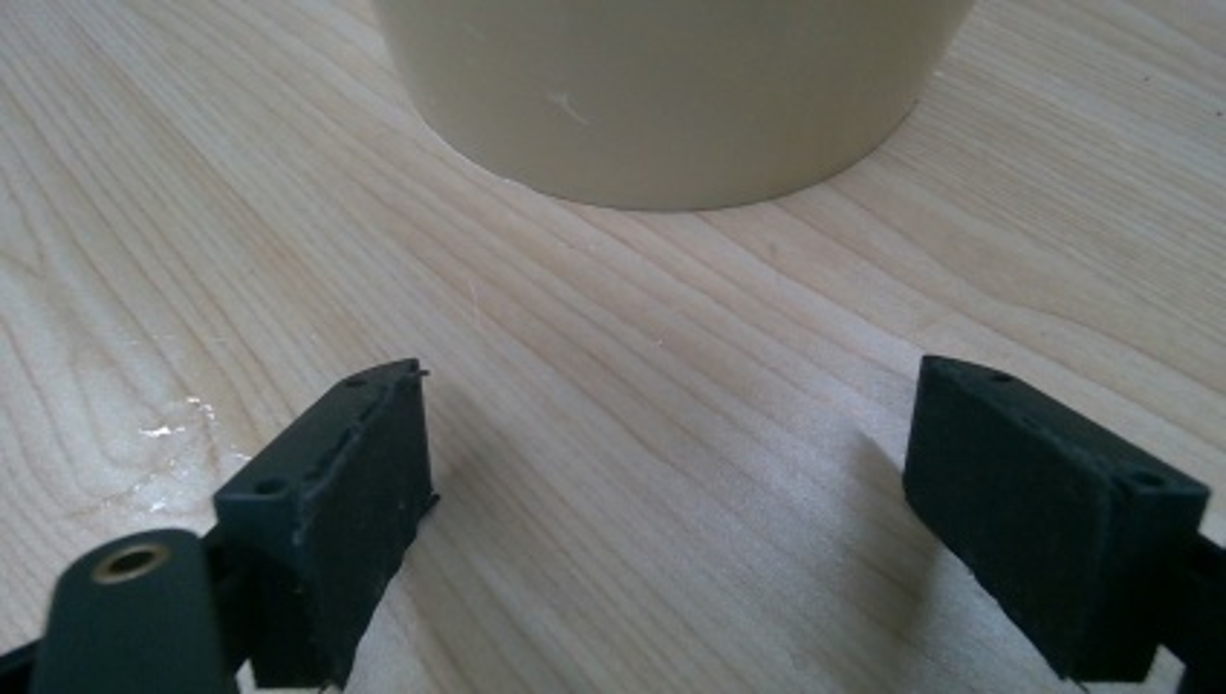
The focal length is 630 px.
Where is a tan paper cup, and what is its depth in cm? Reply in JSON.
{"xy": [649, 105], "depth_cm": 10.6}
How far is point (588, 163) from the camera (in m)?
0.12
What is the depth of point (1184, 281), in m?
0.12
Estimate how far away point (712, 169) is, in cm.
11.9
